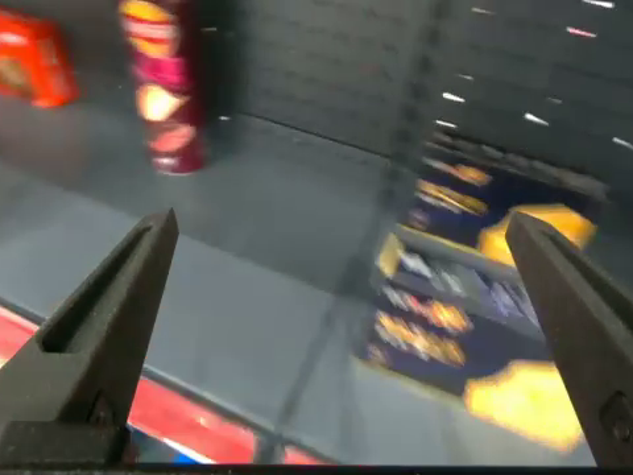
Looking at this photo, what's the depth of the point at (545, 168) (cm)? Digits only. 39.7
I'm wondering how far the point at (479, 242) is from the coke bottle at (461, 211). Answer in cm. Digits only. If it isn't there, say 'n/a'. n/a
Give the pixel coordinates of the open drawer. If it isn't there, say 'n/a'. n/a
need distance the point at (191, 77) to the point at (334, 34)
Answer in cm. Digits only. 14.6
